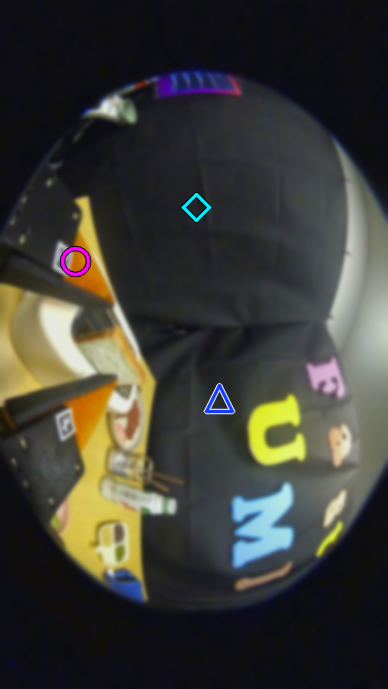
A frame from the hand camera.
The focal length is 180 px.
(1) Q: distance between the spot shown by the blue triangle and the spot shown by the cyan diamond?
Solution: 0.825 metres
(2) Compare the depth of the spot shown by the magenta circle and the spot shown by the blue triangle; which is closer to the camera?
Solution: the spot shown by the magenta circle
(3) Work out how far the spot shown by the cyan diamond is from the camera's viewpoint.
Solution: 0.588 metres
